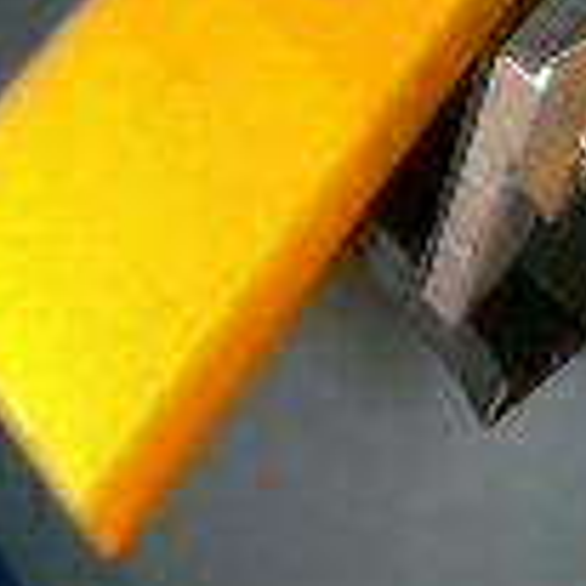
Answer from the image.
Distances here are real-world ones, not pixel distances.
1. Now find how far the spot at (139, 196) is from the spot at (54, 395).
27 millimeters.
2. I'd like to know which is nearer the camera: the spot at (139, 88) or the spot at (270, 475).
The spot at (139, 88).
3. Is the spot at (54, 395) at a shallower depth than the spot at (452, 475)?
Yep.
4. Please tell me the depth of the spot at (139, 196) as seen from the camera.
140 millimeters.
